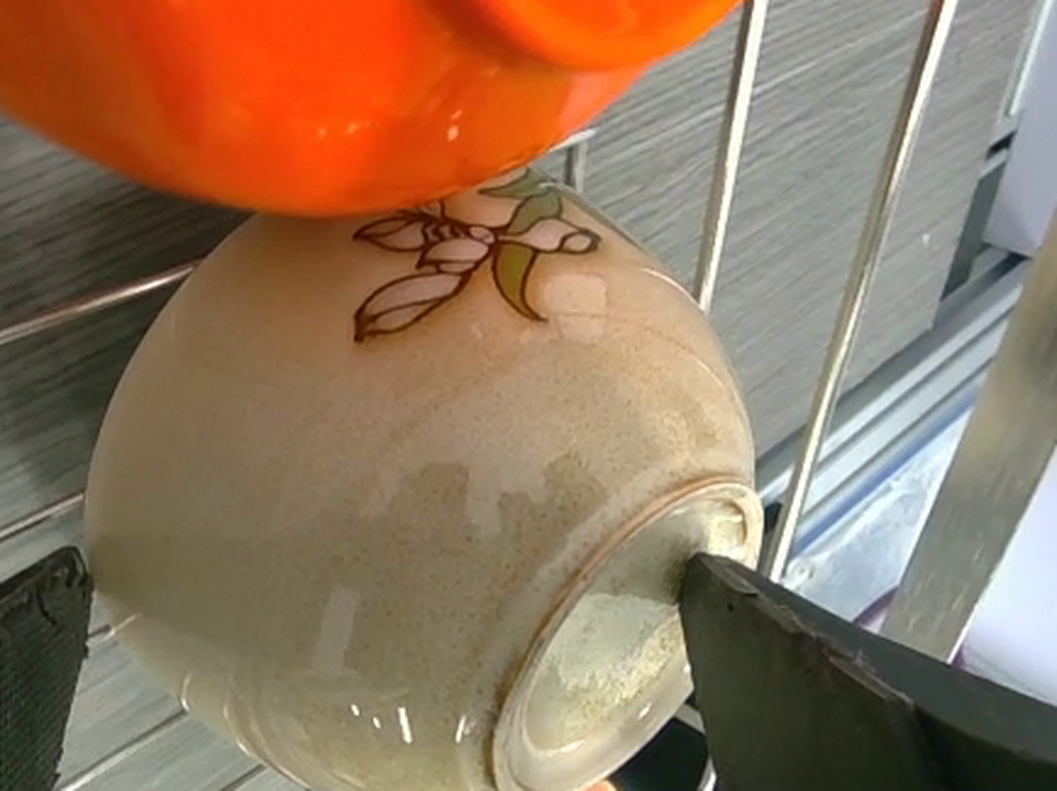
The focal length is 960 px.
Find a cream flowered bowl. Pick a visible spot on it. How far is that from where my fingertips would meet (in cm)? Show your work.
Where the fingertips would meet: pixel (393, 565), depth ≈ 14.9 cm
Cream flowered bowl: pixel (364, 443), depth ≈ 11.8 cm
Ahead = object depth − fingertip depth = 11.8 − 14.9 = -3.1 cm
Right of the fingertips ≈ -0.3 cm
Down from the fingertips ≈ -1.9 cm
Total distance = √(ahead² + right² + down²) = √((-3.1)² + (-0.3)² + (-1.9)²) = 3.6 cm
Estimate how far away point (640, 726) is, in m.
0.155
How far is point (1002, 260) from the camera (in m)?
0.479
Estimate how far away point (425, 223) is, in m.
0.127
